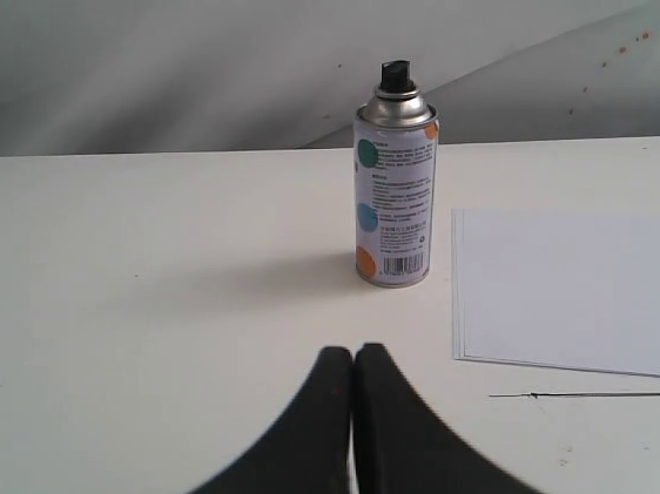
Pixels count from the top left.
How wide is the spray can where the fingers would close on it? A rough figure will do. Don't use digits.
two inches
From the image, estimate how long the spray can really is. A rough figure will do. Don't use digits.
seven inches
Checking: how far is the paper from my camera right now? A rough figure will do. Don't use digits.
seventeen inches
